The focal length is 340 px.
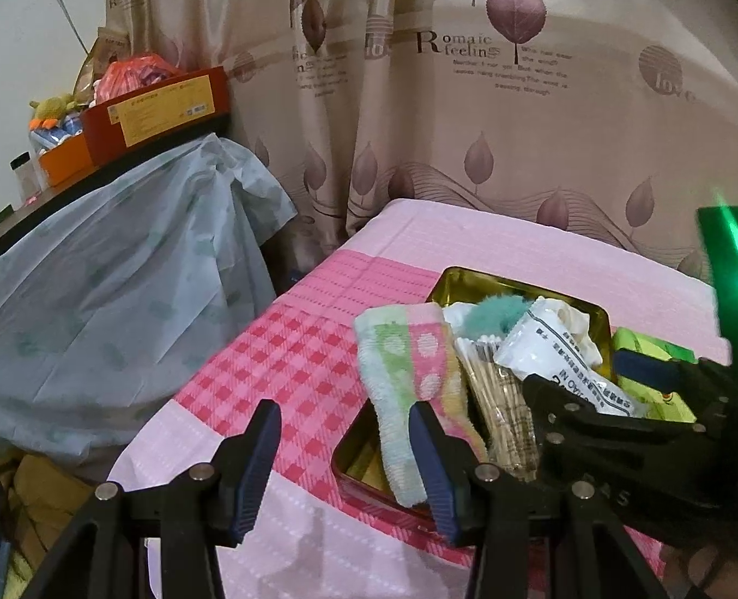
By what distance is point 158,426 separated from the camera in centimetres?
23.8

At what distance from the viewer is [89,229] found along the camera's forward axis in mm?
432

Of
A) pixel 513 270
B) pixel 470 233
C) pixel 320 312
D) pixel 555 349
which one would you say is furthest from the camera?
pixel 470 233

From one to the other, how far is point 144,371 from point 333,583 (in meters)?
0.608

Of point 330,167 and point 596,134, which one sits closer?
point 596,134

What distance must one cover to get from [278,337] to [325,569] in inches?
8.63

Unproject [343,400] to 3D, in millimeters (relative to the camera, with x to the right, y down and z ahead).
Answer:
(-20, 82, 261)

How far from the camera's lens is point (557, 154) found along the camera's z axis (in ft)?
1.372

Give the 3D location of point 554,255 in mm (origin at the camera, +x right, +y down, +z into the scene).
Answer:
(261, -64, 416)

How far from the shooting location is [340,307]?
0.351 meters

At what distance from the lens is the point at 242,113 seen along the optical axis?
2.132 feet

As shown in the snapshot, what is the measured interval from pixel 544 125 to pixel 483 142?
10.7 cm

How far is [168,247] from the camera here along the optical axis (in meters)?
0.596

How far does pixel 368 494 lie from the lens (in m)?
0.160

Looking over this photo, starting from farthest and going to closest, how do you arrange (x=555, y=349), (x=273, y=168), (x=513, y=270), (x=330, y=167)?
(x=273, y=168) → (x=330, y=167) → (x=513, y=270) → (x=555, y=349)

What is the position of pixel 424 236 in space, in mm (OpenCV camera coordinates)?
(80, -91, 469)

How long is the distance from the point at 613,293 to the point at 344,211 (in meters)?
0.470

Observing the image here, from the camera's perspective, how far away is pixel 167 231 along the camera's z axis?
0.583m

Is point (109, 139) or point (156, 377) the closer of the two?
point (109, 139)

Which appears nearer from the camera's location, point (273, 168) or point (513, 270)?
point (513, 270)

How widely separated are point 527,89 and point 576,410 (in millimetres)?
466

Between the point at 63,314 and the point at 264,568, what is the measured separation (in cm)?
57.8

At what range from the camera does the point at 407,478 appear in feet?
0.468
